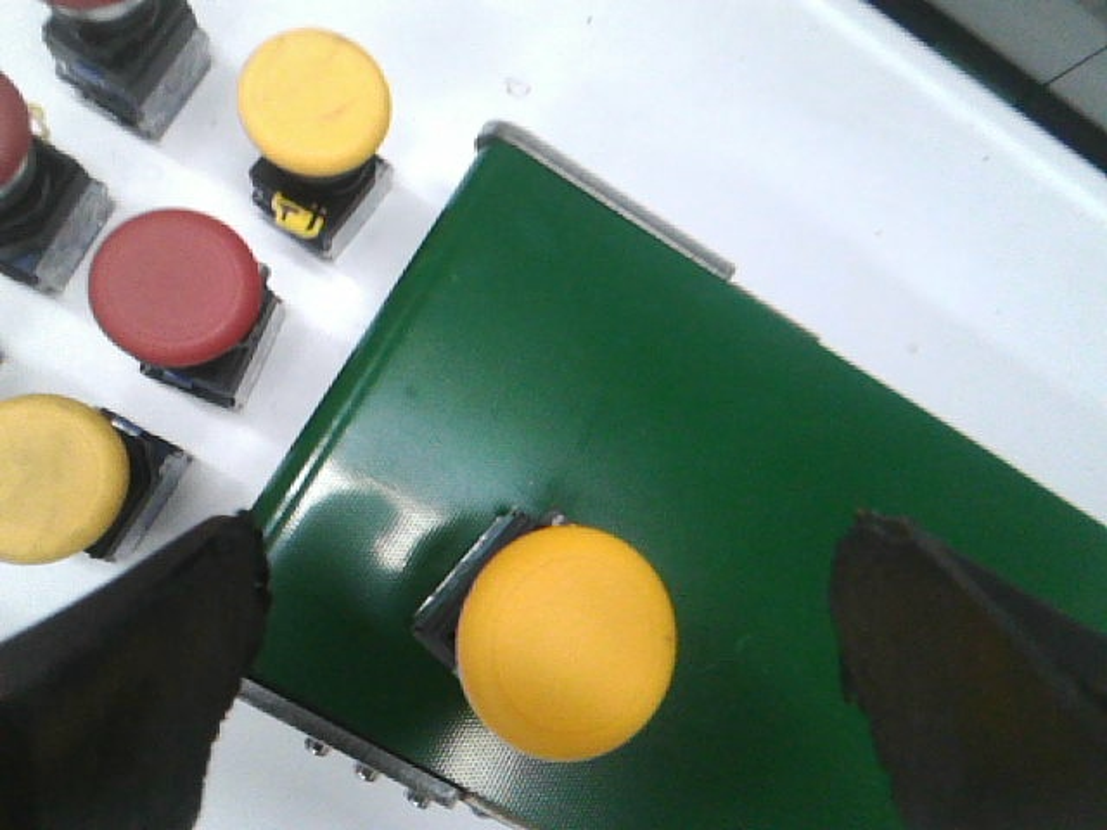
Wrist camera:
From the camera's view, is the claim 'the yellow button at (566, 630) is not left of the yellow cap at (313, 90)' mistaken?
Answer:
No.
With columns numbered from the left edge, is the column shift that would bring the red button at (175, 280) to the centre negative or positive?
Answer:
Positive.
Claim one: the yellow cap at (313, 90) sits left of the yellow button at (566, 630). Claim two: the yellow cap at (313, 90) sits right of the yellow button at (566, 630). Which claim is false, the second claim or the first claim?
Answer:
The second claim.
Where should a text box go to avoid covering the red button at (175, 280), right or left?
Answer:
Right.
